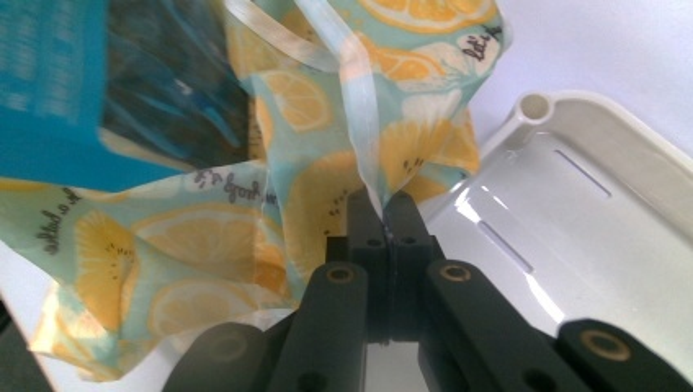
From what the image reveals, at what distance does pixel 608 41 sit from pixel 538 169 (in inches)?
3.29

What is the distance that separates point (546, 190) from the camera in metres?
0.187

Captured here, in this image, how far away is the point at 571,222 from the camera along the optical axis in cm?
18.3

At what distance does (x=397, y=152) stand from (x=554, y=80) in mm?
152

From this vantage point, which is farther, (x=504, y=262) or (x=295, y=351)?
(x=504, y=262)

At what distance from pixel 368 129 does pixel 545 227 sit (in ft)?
0.451

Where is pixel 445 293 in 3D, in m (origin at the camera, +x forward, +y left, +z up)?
(0.066, -0.018, -0.018)

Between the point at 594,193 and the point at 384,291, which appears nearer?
the point at 384,291

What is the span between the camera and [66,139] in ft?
0.241

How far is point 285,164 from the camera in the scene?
0.312 feet

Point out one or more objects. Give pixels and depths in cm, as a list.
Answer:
- blue pouch (90,80): 7.9 cm
- cloth (393,147): 9.8 cm

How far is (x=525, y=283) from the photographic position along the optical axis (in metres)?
0.183

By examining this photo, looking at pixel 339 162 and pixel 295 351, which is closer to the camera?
pixel 295 351

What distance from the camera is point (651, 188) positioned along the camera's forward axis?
0.169 meters

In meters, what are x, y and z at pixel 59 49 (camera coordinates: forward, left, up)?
(0.072, 0.059, 0.030)

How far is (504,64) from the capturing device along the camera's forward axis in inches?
8.10

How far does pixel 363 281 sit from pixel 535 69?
0.191 metres

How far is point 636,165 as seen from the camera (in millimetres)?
166
